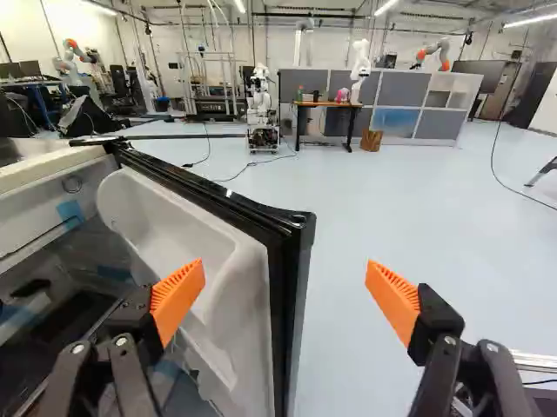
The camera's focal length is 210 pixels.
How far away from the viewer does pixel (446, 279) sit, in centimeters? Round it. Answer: 122
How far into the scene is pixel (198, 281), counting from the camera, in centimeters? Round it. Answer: 17
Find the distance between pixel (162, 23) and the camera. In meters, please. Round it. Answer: 6.63
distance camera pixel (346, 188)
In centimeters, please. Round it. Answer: 229
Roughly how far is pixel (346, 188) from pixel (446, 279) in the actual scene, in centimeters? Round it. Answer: 130
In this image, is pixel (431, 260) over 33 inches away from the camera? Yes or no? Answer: Yes.
